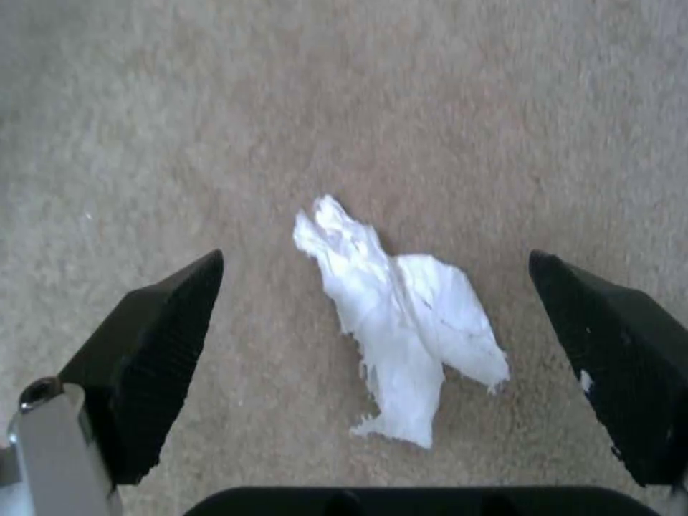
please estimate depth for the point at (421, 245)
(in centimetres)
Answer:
around 17.8 cm
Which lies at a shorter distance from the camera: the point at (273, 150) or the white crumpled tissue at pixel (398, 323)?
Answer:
the white crumpled tissue at pixel (398, 323)
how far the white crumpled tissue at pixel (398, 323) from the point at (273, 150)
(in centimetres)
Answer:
around 10.0 cm
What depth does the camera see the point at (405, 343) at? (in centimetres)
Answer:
around 16.2 cm
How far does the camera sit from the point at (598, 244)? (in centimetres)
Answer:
around 16.6 cm
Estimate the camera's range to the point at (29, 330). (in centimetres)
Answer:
around 19.7 cm
